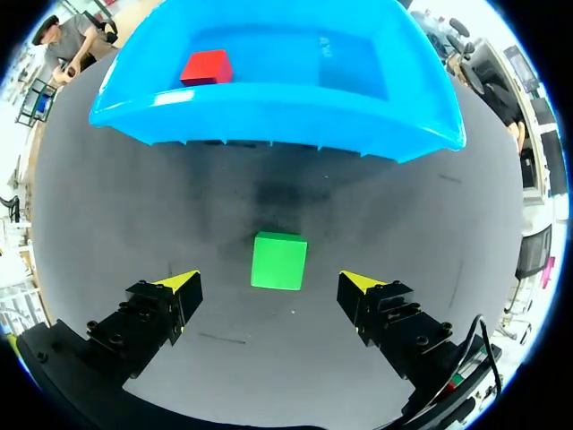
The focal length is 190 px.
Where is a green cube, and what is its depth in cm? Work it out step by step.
Pixel: (277, 260)
Opposite edges: (252, 258), (304, 264)
Size in the image = sqrt((304 - 252)^2 + (264 - 258)^2) = 52 px
Physical size ≈ 3.0 cm
Distance from the camera = focal length * physical size / size in the image = 190 * 3.0 / 52 = 11.0 cm
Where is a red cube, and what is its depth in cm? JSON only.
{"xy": [208, 67], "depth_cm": 10.3}
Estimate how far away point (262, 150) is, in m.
0.14
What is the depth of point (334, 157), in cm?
13.4
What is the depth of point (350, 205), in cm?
13.3
